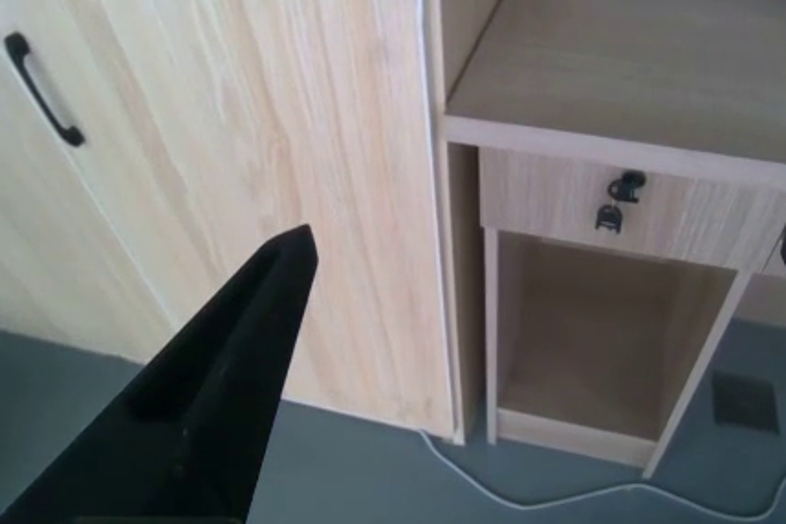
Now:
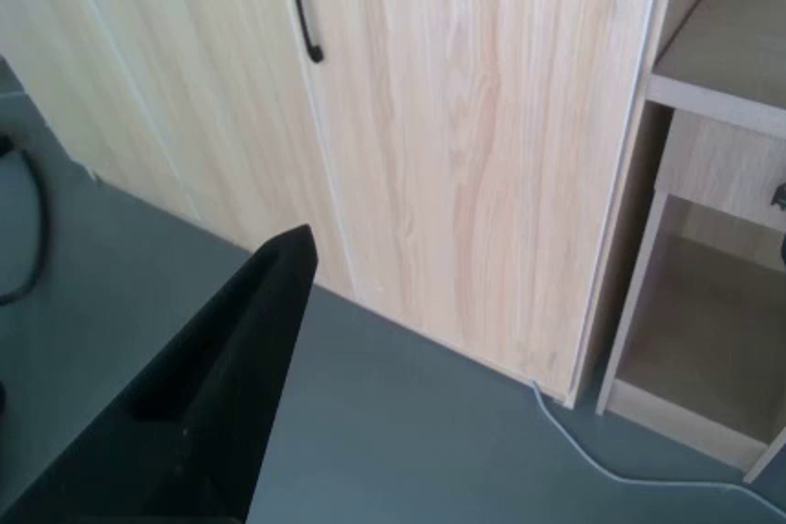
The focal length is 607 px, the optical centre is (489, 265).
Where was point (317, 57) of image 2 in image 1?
[76, 140]
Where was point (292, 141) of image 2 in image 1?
[80, 231]
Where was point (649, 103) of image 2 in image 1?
[451, 144]
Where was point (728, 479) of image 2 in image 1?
[627, 479]
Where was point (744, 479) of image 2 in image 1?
[643, 475]
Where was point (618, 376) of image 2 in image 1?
[500, 406]
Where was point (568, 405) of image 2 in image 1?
[459, 443]
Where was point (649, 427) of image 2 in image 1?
[544, 445]
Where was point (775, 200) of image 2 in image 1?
[599, 223]
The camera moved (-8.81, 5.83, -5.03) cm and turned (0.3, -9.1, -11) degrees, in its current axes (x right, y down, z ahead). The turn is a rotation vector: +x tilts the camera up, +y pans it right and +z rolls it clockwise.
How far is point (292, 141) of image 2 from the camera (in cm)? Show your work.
In image 1: (80, 231)
Lens distortion: small
With the camera's turn undone = (80, 231) rotated by (-0.3, 9.1, 11) degrees = (219, 175)
Disparity in x = 219 - 292 = -73 px
Pixels from centre = 219 - 489 = -270 px
Depth = (focal length * move right - pixels from centre * move ahead) / disparity = (607 * (-8.81) - (-270) * (-5.03)) / (-73) = (-5347.67 - 1358.1) / (-73) = -6705.77 / (-73) = 91.9 cm
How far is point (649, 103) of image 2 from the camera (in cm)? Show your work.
In image 1: (451, 144)
Lens distortion: small
With the camera's turn undone = (451, 144) rotated by (-0.3, 9.1, 11) degrees = (571, 151)
Disparity in x = 571 - 649 = -78 px
Pixels from centre = 571 - 489 = 82 px
Depth = (focal length * move right - pixels from centre * move ahead) / disparity = (607 * (-8.81) - 82 * (-5.03)) / (-78) = (-5347.67 - (-412.46)) / (-78) = -4935.21 / (-78) = 63.3 cm
